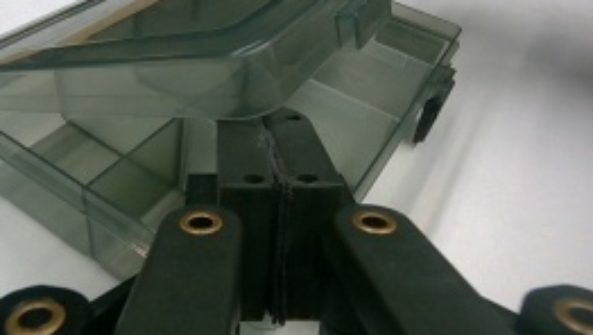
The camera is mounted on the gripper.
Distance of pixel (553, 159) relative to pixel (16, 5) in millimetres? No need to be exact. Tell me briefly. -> 305 mm
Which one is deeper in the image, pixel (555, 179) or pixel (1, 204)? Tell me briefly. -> That's pixel (555, 179).
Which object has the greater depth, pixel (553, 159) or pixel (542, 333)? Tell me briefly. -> Pixel (553, 159) is the more distant one.
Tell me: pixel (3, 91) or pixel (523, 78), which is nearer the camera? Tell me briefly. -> Pixel (3, 91) is in front.
